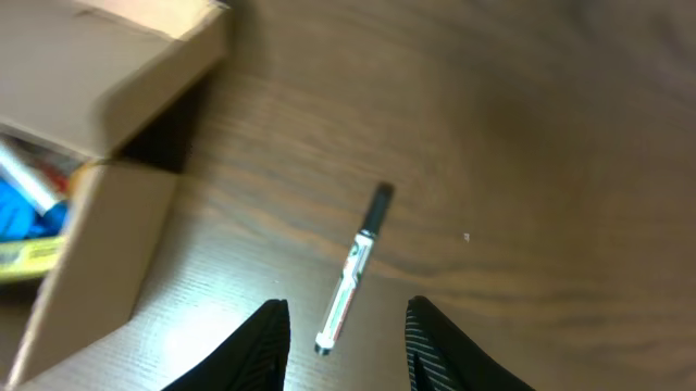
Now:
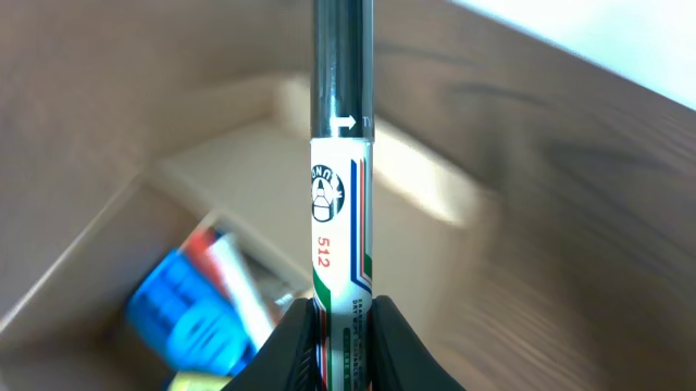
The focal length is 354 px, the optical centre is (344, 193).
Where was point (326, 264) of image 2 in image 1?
moved
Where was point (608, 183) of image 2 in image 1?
out of view
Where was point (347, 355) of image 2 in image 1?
moved
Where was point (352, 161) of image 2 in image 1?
moved
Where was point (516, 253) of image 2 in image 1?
[279, 69]
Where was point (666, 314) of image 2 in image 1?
[419, 89]
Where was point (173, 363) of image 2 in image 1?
out of view
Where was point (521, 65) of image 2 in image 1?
out of view
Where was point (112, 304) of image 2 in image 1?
out of view
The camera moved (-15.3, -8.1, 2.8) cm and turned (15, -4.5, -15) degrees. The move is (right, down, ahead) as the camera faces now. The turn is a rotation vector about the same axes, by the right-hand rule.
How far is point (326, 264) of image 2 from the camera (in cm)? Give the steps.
In image 1: it moved, so can't triangulate
Depth: about 7.4 cm
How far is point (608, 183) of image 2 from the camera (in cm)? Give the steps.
In image 1: out of view, so can't triangulate
Depth: about 30.1 cm
